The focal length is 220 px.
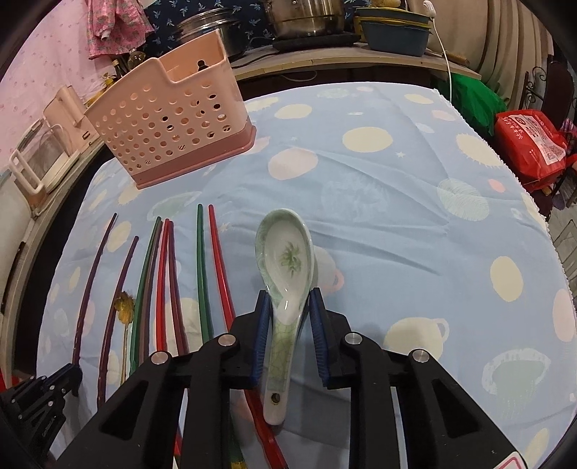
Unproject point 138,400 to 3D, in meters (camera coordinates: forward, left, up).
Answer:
(0.044, 0.047, -0.049)

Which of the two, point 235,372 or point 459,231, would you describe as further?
point 459,231

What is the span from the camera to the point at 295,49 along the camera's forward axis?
1.667 ft

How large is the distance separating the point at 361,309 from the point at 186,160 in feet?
0.781

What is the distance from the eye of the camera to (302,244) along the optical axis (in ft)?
0.432

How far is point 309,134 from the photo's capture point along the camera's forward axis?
0.224 meters

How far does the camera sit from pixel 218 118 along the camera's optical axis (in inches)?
7.86

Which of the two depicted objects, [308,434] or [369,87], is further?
[369,87]

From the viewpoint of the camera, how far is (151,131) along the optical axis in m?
0.190

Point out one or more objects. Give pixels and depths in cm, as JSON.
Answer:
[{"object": "ceramic spoon", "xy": [285, 260], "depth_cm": 13.2}]

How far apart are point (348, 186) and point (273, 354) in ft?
0.429

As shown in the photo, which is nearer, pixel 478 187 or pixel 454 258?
pixel 454 258

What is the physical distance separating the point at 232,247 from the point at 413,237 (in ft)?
0.415

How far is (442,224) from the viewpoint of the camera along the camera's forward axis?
5.16 inches

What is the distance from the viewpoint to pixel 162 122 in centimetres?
18.4

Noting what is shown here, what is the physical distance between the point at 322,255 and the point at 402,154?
0.128 meters

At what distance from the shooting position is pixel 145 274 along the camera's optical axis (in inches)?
6.42

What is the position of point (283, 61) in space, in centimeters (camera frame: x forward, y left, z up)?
(41.6, 1.6, 44.2)
